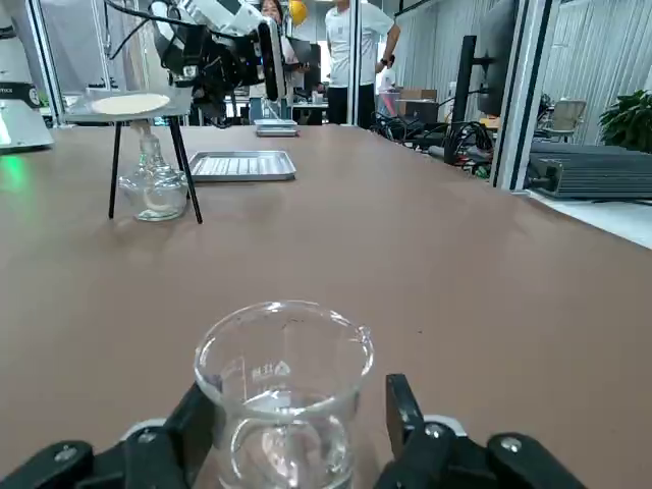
The spot at (x=265, y=398) has a depth from the camera of 6 in.
The segment joining the spot at (x=28, y=194) and the spot at (x=145, y=247) has a length of 13 in.
The spot at (x=205, y=187) has a depth from the camera of 25 in.
Of the two, the spot at (x=28, y=194) and the spot at (x=357, y=96), the farther is the spot at (x=357, y=96).
